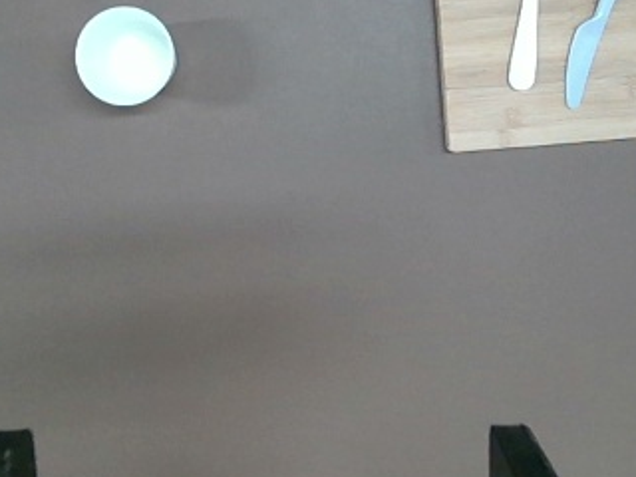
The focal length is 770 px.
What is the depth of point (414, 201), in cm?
68.6
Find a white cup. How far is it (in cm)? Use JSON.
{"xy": [124, 54], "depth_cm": 60.4}
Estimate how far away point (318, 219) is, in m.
0.687
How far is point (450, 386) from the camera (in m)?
0.698
